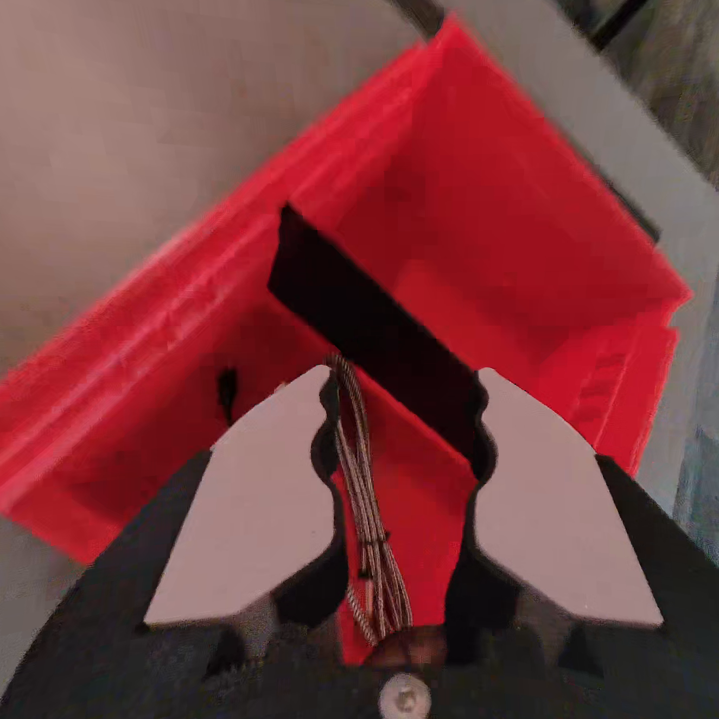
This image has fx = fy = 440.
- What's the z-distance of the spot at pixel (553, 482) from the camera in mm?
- It's roughly 81 mm from the lens.
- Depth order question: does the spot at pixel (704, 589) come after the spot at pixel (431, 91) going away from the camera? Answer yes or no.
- no
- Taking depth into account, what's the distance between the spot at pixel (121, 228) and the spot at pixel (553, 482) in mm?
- 260 mm or so.
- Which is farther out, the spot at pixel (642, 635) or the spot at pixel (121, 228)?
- The farther one is the spot at pixel (121, 228).
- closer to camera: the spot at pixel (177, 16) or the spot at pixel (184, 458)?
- It's the spot at pixel (184, 458).
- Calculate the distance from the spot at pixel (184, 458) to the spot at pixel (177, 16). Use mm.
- Estimated: 276 mm.
